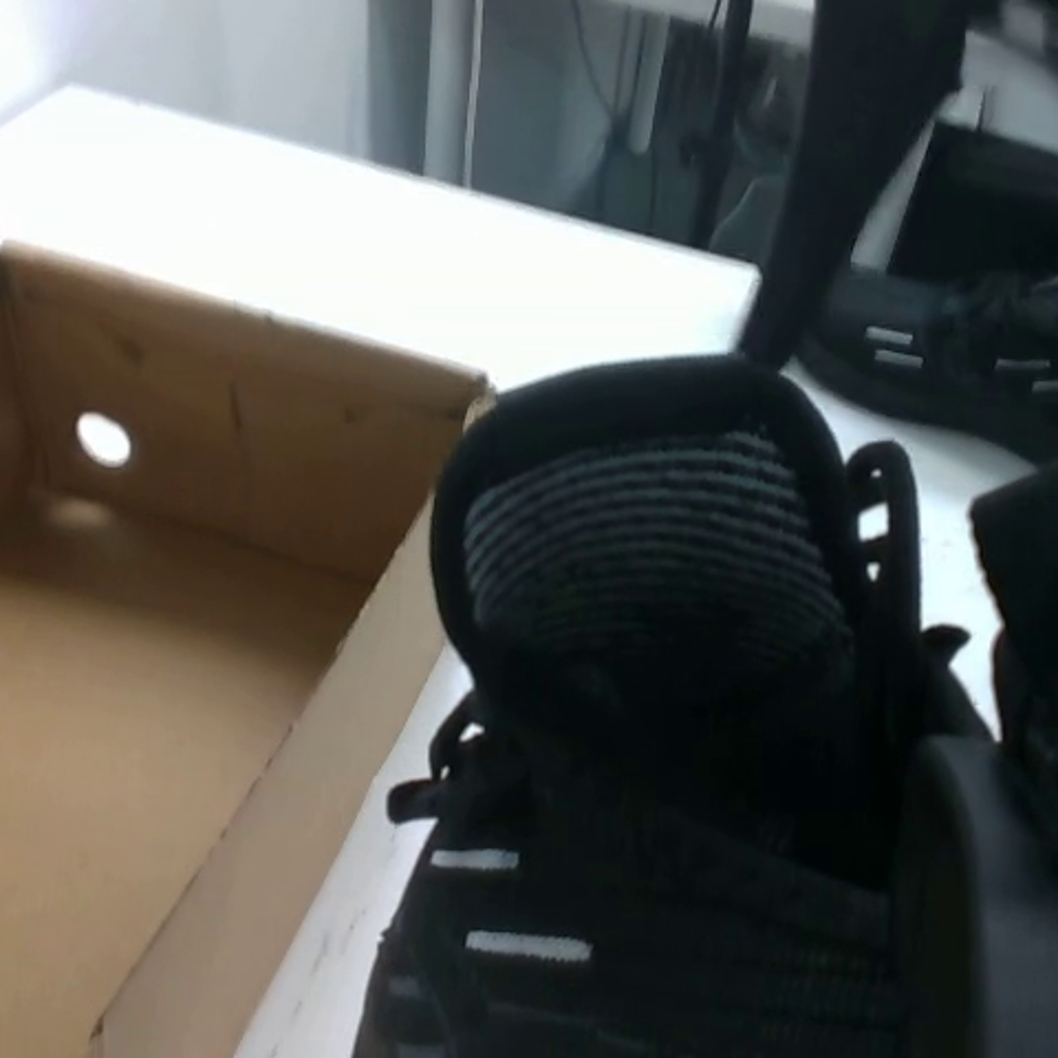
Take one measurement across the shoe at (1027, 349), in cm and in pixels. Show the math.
Real size ≈ 9.0 cm
Edges: (1027, 279), (1029, 457)
Size in pixels = sqrt((1029 - 1027)^2 + (457 - 279)^2) = 178 px
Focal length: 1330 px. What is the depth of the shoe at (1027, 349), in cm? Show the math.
Distance = focal length * real size / size in pixels = 1330 * 9.0 / 178 = 67.2 cm
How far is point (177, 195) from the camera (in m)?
0.818
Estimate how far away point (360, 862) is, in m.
0.488
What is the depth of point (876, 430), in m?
0.714
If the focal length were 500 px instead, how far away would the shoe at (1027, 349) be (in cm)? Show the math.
Distance = focal length * real size / size in pixels = 500 * 9.0 / 178 = 25.3 cm
